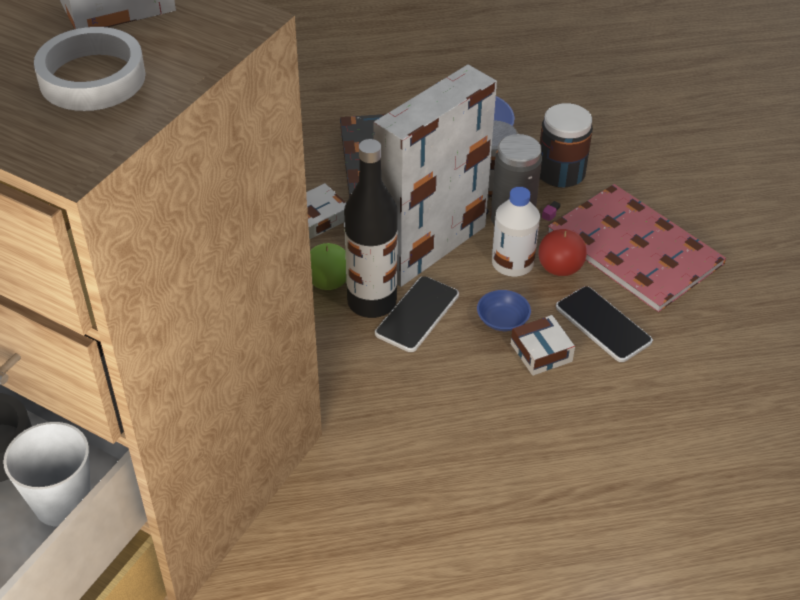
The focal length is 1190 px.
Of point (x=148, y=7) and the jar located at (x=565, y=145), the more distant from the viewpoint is the jar located at (x=565, y=145).
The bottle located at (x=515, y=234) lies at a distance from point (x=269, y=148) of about 0.7 meters.
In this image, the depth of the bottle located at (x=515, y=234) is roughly 1.8 meters.
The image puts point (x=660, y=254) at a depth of 1.9 meters.
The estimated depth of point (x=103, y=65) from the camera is 1.1 meters.
